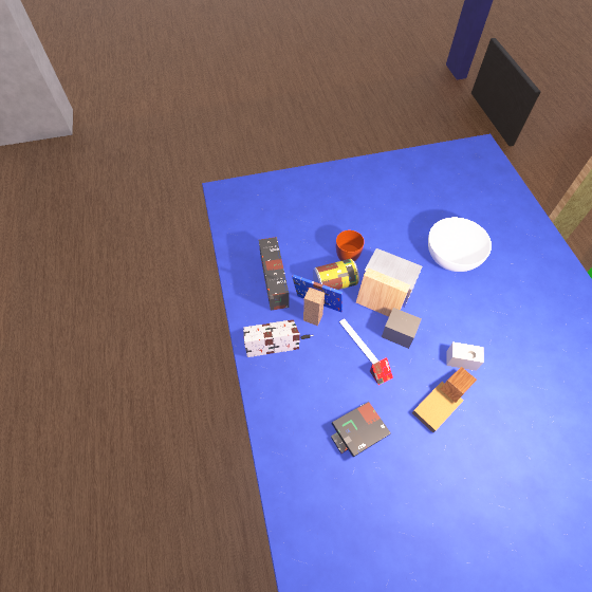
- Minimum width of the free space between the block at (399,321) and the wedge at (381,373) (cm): 7
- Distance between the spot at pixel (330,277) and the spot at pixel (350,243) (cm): 18
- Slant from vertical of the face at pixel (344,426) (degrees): 81
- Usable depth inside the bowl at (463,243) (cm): 8
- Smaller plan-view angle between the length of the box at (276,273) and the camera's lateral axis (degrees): 79
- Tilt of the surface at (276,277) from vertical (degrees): 90
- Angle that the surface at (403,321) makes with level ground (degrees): 0
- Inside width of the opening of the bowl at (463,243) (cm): 16
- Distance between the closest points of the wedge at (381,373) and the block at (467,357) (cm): 14
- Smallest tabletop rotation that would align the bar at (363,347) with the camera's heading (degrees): 33
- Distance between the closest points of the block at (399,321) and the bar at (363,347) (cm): 5
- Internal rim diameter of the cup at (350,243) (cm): 8
